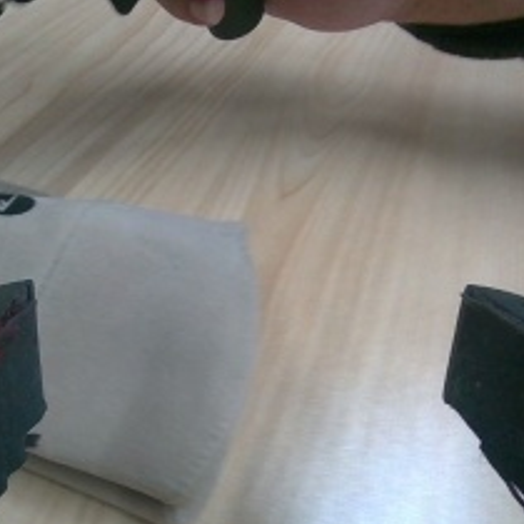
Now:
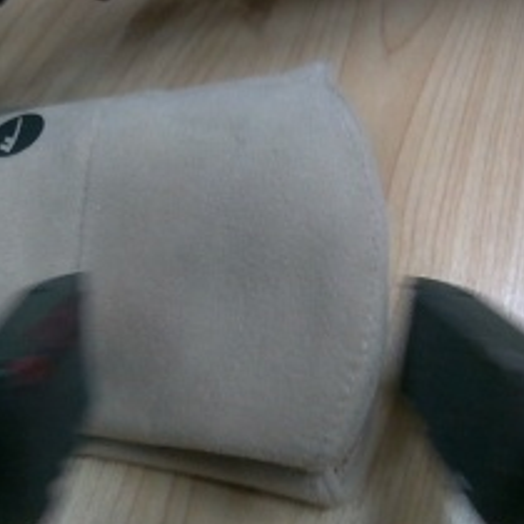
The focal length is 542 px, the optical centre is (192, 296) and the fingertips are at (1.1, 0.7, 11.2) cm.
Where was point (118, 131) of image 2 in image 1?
[92, 229]
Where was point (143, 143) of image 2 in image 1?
[108, 244]
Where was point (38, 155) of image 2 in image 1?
[26, 225]
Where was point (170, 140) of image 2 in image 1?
[128, 249]
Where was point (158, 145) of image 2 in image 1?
[118, 250]
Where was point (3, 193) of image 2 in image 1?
out of view
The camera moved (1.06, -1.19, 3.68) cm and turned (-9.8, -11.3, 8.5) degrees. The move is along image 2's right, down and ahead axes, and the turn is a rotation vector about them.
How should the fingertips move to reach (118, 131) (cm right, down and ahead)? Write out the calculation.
Same point in image 1: (92, 229)
Lens distortion: small
Corrected for the turn = (92, 229) rotated by (9.8, 11.3, -8.5) degrees = (182, 142)
Shift in x = 182 - 118 = 64 px
Pixels from centre = 182 - 192 = -10 px
Depth = (focal length · move right - pixels from centre · move ahead) / shift = (542 · 1.06 - (-10) · 3.68) / 64 = (574.52 - (-36.8)) / 64 = 611.32 / 64 = 9.6 cm
Right of the camera = (x - centre x) · depth / focal length = (118 - 192) · 9.6 / 542 = -1.3 cm
Down from the camera = (y - centre y) · depth / focal length = (131 - 296) · 9.6 / 542 = -2.9 cm
Offset = (right, down, depth) - fingertips = (-1.3, -2.9, 9.6) - (1.1, 0.7, 11.2) = (-2.4, -3.6, -1.6) cm
Would closing now pinch that exact spot? no
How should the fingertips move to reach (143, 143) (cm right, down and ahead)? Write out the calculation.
Same point in image 1: (108, 244)
Lens distortion: small
Corrected for the turn = (108, 244) rotated by (9.8, 11.3, -8.5) degrees = (201, 155)
Shift in x = 201 - 143 = 58 px
Pixels from centre = 201 - 192 = 9 px
Depth = (focal length · move right - pixels from centre · move ahead) / shift = (542 · 1.06 - 9 · 3.68) / 58 = (574.52 - 33.12) / 58 = 541.4 / 58 = 9.3 cm
Right of the camera = (x - centre x) · depth / focal length = (143 - 192) · 9.3 / 542 = -0.8 cm
Down from the camera = (y - centre y) · depth / focal length = (143 - 296) · 9.3 / 542 = -2.6 cm
Offset = (right, down, depth) - fingertips = (-0.8, -2.6, 9.3) - (1.1, 0.7, 11.2) = (-1.9, -3.3, -1.9) cm
Would closing now pinch that exact spot? no
